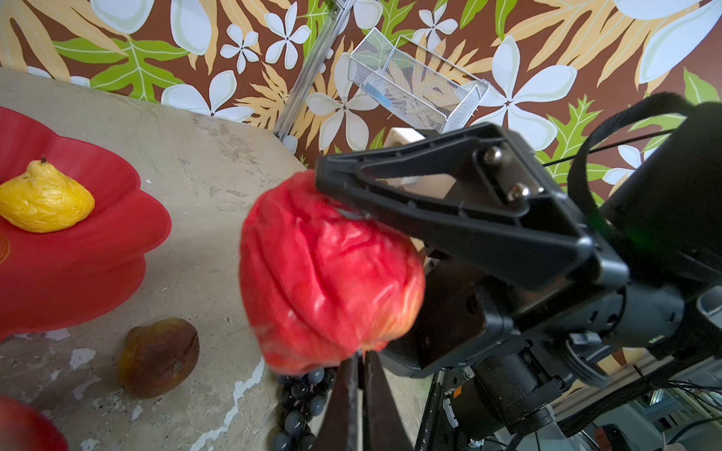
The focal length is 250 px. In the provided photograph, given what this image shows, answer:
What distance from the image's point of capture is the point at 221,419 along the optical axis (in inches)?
8.64

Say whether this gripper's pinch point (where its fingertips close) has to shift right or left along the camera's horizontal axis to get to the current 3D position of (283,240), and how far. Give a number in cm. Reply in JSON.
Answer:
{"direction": "left", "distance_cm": 2.4}

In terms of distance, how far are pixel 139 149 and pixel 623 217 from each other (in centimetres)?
54.5

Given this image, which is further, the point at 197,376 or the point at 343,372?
the point at 197,376

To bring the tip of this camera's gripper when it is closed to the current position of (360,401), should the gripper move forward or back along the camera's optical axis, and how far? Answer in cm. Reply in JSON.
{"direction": "forward", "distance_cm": 4.1}

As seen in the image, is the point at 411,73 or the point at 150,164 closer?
the point at 150,164

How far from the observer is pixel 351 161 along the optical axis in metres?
0.088

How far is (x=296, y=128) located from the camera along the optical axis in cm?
83.4

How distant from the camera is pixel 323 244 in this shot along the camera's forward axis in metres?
0.081

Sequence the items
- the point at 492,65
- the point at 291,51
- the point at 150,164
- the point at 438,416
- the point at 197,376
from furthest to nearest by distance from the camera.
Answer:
the point at 291,51, the point at 492,65, the point at 150,164, the point at 438,416, the point at 197,376

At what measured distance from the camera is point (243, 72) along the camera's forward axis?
0.633 m

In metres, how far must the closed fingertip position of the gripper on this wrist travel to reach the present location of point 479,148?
0.095

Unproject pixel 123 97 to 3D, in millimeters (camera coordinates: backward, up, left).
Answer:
(-456, 212, 425)

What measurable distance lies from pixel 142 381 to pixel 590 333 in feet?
0.919

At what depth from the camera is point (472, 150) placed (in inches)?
4.14

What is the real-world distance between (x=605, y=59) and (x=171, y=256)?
770 mm

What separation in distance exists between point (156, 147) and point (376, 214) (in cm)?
48.6

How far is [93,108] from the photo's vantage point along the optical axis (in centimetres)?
39.1

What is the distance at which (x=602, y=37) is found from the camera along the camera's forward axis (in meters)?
0.468

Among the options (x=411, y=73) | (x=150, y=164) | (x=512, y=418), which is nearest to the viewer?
(x=512, y=418)

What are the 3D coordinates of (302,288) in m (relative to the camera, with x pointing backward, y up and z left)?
(-0.078, -0.019, 0.018)

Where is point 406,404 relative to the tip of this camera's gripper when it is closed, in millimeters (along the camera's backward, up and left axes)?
(-257, -185, -66)

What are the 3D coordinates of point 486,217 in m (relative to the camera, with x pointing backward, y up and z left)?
(-0.077, 0.002, -0.039)

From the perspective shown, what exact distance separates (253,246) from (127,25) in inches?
23.45

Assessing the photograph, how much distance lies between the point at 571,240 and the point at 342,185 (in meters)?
0.066

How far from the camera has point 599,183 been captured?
0.495 metres

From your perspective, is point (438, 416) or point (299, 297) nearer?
point (299, 297)
